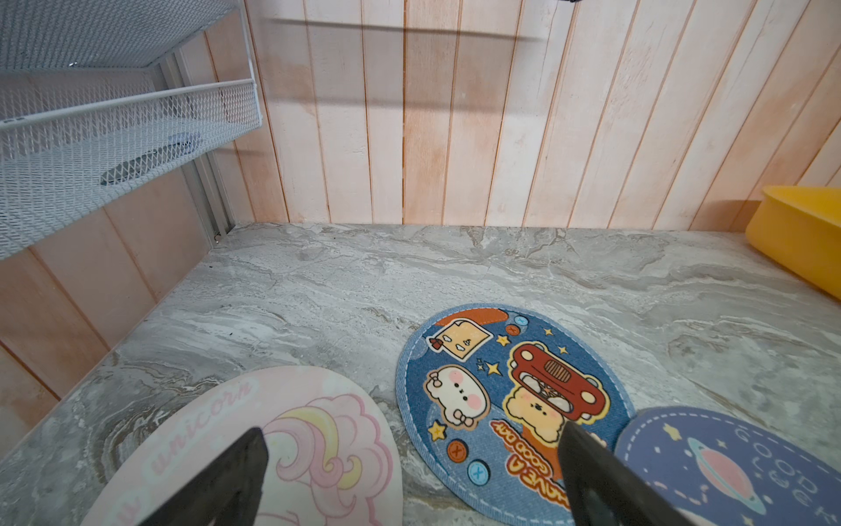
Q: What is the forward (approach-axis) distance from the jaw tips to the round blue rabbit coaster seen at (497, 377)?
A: 4.6 in
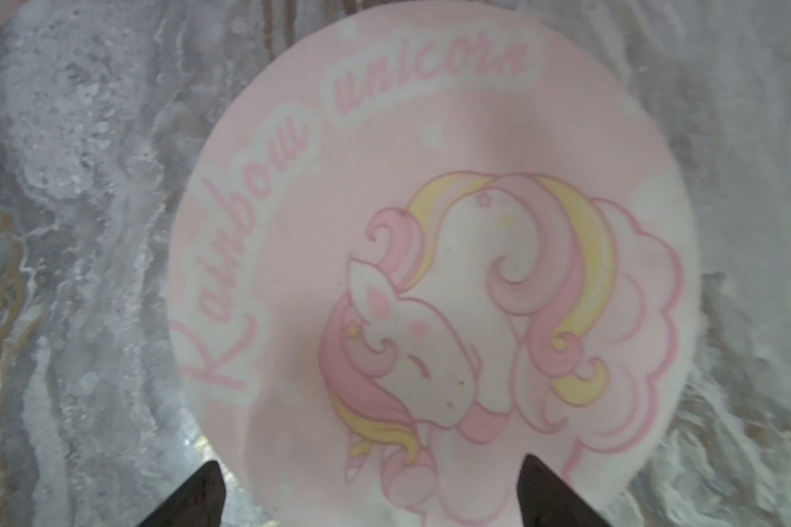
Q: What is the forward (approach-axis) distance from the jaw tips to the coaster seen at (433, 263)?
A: 1.5 in
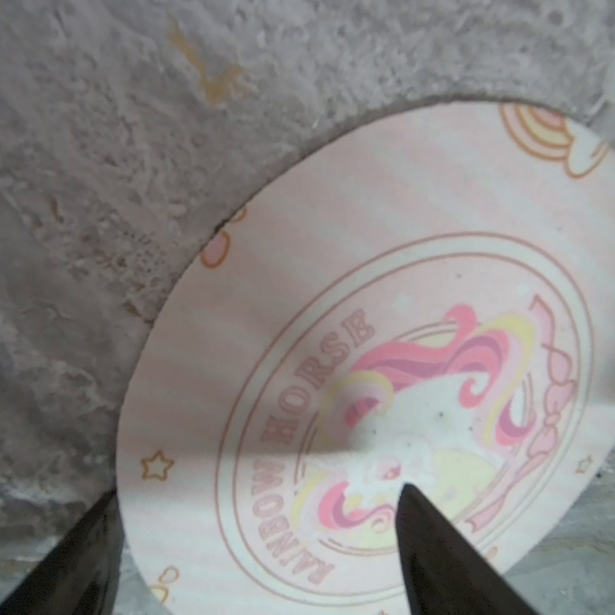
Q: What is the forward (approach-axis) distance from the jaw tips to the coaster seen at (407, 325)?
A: 0.8 in
